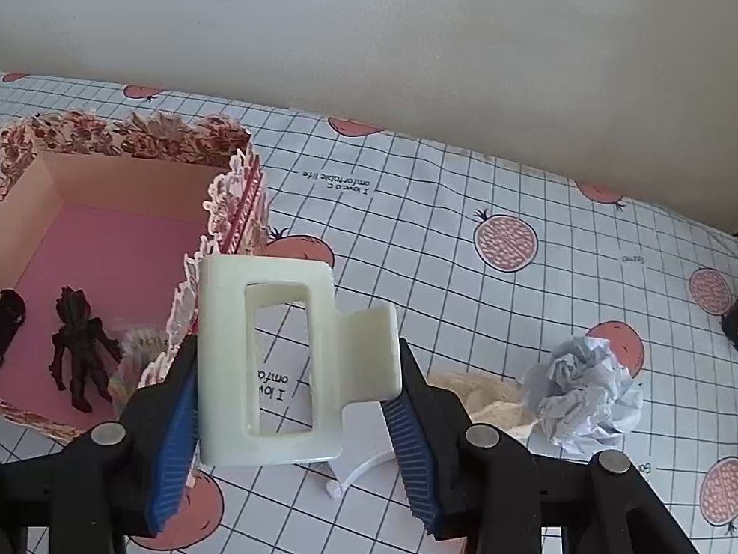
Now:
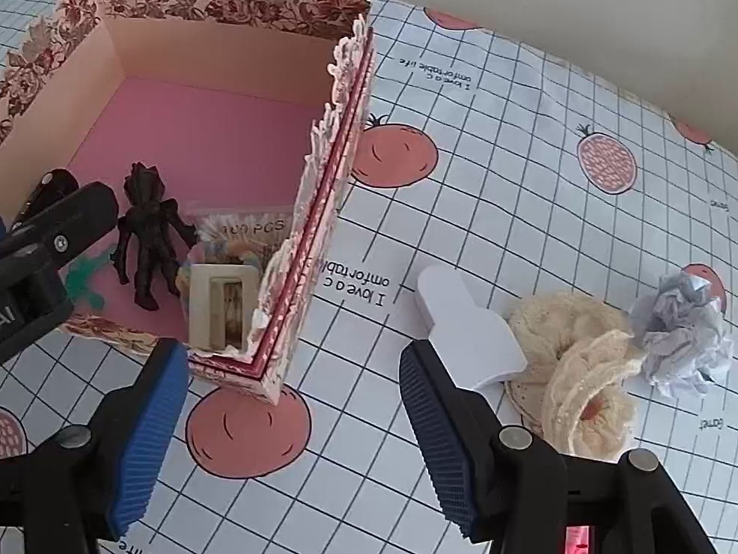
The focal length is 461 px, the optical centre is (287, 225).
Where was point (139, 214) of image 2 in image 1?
[70, 331]
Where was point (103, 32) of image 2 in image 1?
[40, 165]
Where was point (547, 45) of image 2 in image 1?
[448, 136]
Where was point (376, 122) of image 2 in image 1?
[278, 235]
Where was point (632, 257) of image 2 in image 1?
[532, 328]
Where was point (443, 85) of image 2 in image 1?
[342, 193]
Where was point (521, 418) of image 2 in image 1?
hidden
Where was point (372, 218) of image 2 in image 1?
[273, 324]
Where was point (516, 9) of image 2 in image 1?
[419, 105]
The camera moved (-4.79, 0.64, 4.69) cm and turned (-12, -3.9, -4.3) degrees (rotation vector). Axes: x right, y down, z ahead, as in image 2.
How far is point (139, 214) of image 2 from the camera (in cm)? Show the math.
Same point in image 1: (70, 331)
Lens distortion: too large to triangulate
Depth ≈ 29.2 cm
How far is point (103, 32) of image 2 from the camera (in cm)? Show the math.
Same point in image 1: (40, 165)
Lens distortion: too large to triangulate
Depth ≈ 34.4 cm
